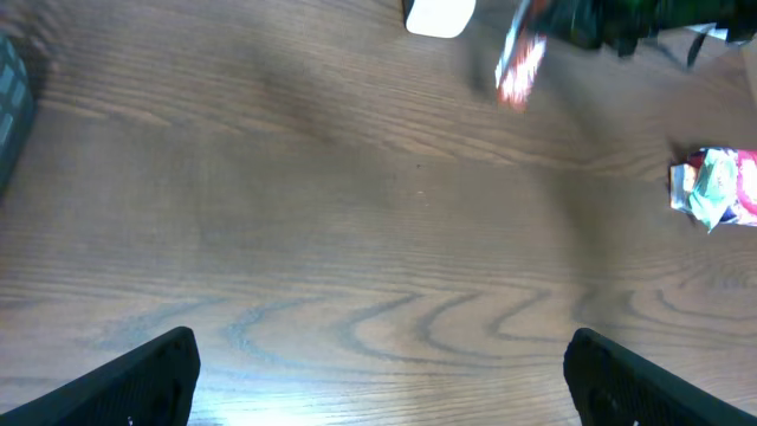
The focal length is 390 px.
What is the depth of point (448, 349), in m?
0.460
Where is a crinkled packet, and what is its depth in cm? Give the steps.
Position in the image: (713, 181)
Opposite edges: (713, 148), (713, 227)
Size in pixels = 227 - 148 = 79 px
Physical size: about 13.4 cm
Distance from the camera = focal length * physical size / size in pixels = 390 * 13.4 / 79 = 66.2 cm
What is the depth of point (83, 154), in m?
0.382
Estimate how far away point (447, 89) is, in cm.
54.7
